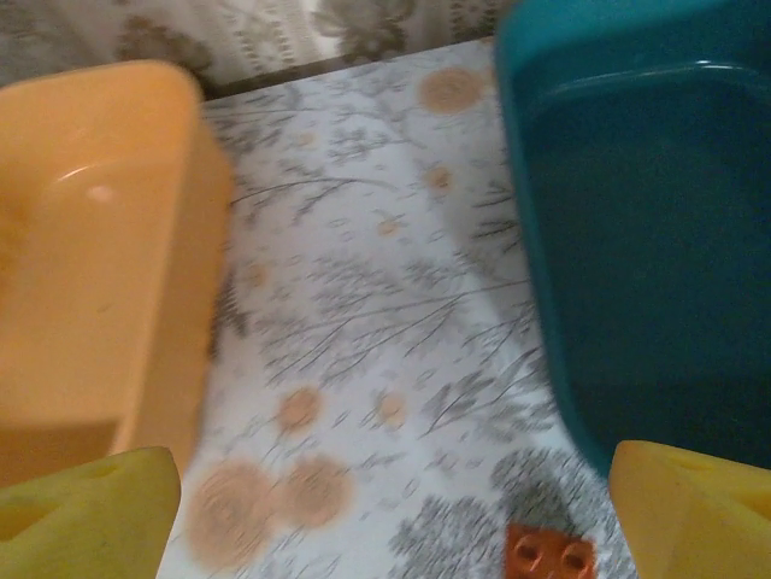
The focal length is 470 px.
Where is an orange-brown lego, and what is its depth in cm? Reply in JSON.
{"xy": [547, 554], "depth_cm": 17.6}
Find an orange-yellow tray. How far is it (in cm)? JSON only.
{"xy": [84, 243], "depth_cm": 29.0}
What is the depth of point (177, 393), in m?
0.215
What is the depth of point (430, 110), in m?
0.291
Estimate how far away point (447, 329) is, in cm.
23.2
